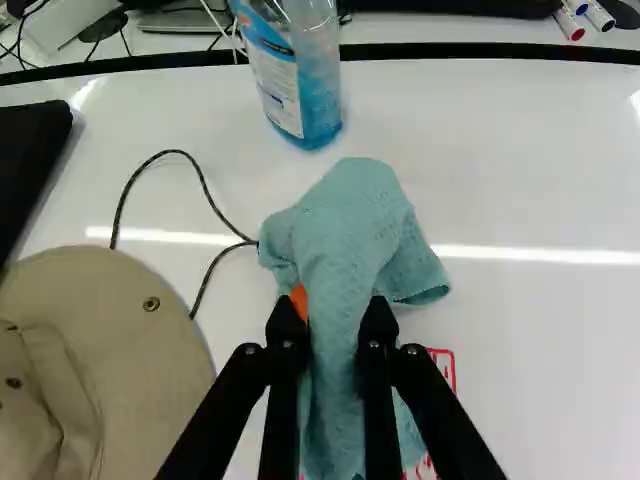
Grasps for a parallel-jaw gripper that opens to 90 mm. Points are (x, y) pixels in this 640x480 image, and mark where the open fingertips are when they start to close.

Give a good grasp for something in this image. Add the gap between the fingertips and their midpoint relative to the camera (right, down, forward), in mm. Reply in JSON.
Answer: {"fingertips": [[195, 198], [220, 180]], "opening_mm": 31, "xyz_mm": [-126, -61, 252]}

